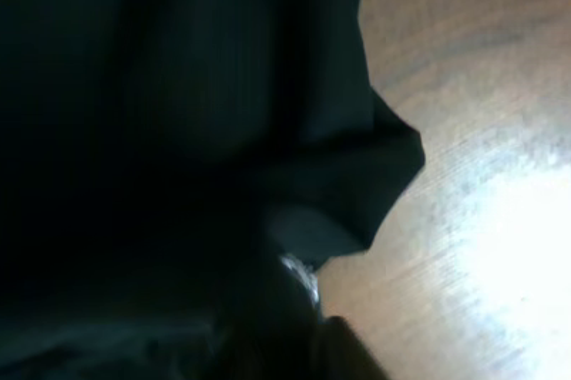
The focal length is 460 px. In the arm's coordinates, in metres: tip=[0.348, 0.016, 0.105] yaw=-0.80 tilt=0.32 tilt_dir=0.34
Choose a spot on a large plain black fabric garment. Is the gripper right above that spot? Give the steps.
Large plain black fabric garment: pixel (121, 133)
Going straight down, the gripper lands at: (260, 221)
Offset right in the image ~ -0.056 m
Offset up in the image ~ 0.037 m
Image right, in the arm's axes = (cos(yaw), sin(yaw)) = (cos(-0.80), sin(-0.80)) = (0.697, -0.717)
Image up, in the arm's axes = (-sin(yaw), cos(yaw)) = (0.717, 0.697)
Move = offset right * image right + offset up * image up = -0.056 * (0.697, -0.717) + 0.037 * (0.717, 0.697) = (-0.013, 0.066) m
Goal = tip + move = (0.348, 0.016) + (-0.013, 0.066) = (0.335, 0.082) m
Length of the move = sqrt((-0.013)**2 + 0.066**2) = 0.067 m
Lined up (within 0.02 m)? 0.067 >= 0.02, so no
